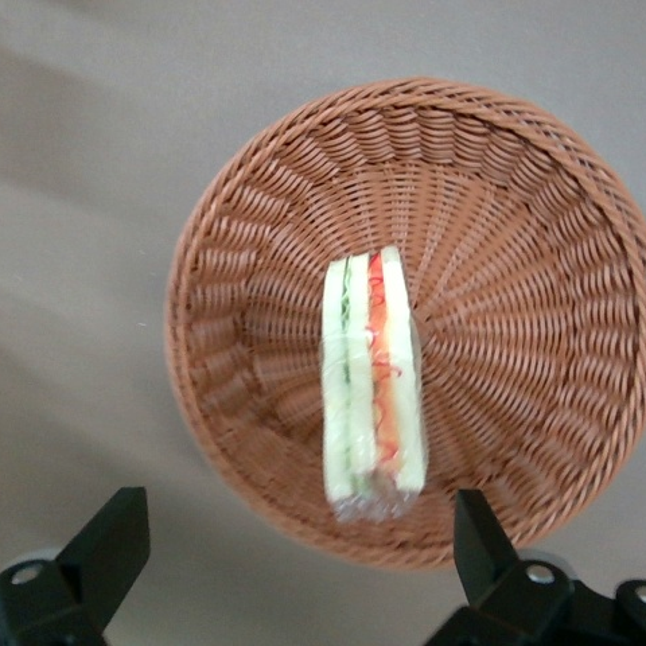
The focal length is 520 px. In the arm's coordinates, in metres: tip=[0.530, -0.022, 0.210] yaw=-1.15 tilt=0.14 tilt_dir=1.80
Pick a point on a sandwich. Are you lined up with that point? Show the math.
Sandwich: at (370, 382)
Going straight down, the gripper lands at: (347, 403)
Error right in the image ~ 0.012 m
Error up in the image ~ 0.009 m
Image right, in the arm's axes = (cos(yaw), sin(yaw)) = (cos(-1.15), sin(-1.15)) = (0.408, -0.913)
Image up, in the arm's axes = (-sin(yaw), cos(yaw)) = (0.913, 0.408)
Move = error right * image right + error up * image up = 0.012 * (0.408, -0.913) + 0.009 * (0.913, 0.408) = (0.013, -0.007) m
Target = tip + move = (0.530, -0.022) + (0.013, -0.007) = (0.543, -0.029) m
Length of the move = sqrt(0.013**2 + (-0.007)**2) = 0.015 m
Lined up (within 0.02 m)? 0.015 < 0.02, so yes
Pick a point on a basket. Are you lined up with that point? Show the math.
Basket: at (543, 269)
Going straight down, the gripper lands at: (347, 403)
Error right in the image ~ 0.114 m
Error up in the image ~ 0.065 m
Image right, in the arm's axes = (cos(yaw), sin(yaw)) = (cos(-1.15), sin(-1.15)) = (0.408, -0.913)
Image up, in the arm's axes = (-sin(yaw), cos(yaw)) = (0.913, 0.408)
Move = error right * image right + error up * image up = 0.114 * (0.408, -0.913) + 0.065 * (0.913, 0.408) = (0.106, -0.078) m
Target = tip + move = (0.530, -0.022) + (0.106, -0.078) = (0.636, -0.100) m
Length of the move = sqrt(0.106**2 + (-0.078)**2) = 0.132 m
Lined up (within 0.02 m)? 0.132 >= 0.02, so no
